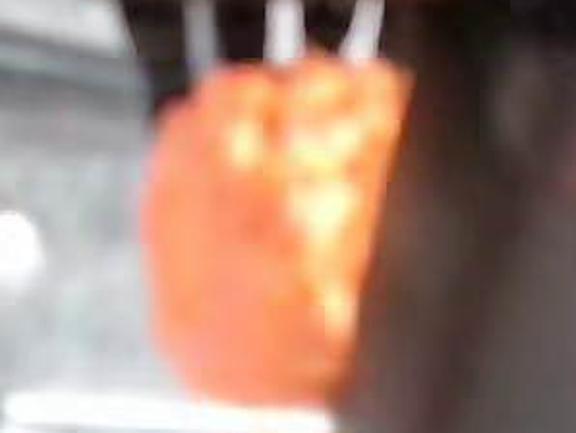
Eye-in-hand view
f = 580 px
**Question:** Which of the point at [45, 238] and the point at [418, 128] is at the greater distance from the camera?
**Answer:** Probably the point at [45, 238].

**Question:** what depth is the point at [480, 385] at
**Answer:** I'd say 7.0 cm.

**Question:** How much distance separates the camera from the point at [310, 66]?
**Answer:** 12.9 cm from the camera.

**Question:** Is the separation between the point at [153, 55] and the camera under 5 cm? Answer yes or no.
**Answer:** no

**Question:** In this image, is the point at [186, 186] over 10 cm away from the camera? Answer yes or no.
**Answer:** yes

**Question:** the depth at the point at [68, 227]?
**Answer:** The camera is 61.2 cm from the point at [68, 227].

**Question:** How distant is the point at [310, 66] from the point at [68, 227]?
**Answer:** The distance is about 53.8 cm.

